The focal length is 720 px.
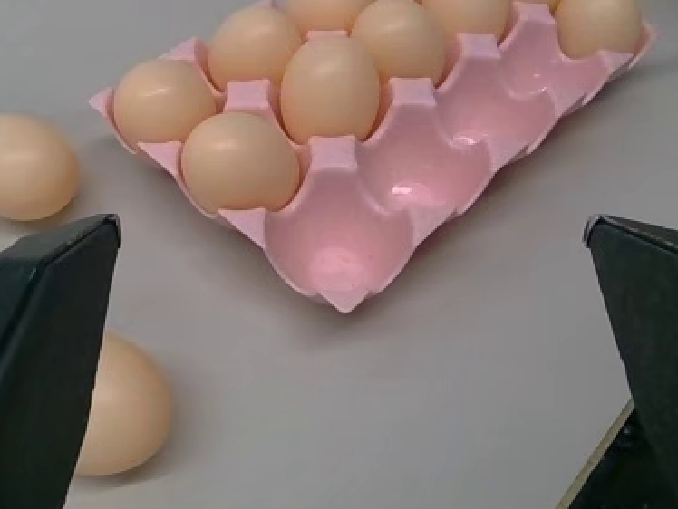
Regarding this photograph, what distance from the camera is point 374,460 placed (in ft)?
0.665

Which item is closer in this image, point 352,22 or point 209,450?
point 209,450

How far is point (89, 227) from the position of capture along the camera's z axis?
9.0cm

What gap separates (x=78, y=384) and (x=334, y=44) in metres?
0.200

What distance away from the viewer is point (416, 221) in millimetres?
241

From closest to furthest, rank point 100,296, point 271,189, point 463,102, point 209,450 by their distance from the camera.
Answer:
point 100,296, point 209,450, point 271,189, point 463,102

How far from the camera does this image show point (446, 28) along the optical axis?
0.302 m

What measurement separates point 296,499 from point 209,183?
0.100 metres

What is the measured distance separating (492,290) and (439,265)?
19 millimetres

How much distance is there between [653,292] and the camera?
9.2cm

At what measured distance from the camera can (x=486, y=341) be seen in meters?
0.231

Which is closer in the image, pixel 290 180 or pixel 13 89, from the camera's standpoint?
pixel 290 180

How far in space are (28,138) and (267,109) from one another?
8.5 cm

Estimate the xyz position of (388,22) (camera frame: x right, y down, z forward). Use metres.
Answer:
(0.019, -0.089, 0.270)

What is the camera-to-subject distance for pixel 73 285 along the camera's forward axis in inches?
3.21

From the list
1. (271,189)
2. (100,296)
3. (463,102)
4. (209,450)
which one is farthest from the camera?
(463,102)

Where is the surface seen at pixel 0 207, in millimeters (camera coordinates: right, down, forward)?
(-117, -16, 238)

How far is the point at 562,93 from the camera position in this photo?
292 mm

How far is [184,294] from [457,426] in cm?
9.6

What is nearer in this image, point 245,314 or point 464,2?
point 245,314

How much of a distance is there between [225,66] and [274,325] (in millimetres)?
106

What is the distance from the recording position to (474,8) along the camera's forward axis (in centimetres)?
29.9

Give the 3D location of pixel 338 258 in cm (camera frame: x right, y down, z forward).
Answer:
(-0.1, 0.1, 24.1)
